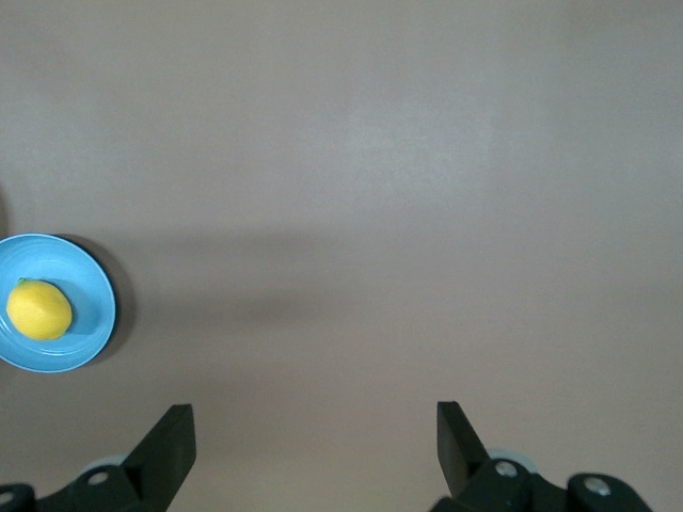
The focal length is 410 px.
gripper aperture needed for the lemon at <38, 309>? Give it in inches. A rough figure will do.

3 inches.

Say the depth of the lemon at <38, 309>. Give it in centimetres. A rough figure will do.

53 centimetres.

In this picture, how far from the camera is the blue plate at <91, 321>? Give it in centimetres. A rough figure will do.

59 centimetres.

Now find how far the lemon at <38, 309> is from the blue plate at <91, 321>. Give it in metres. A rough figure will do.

0.07 metres.

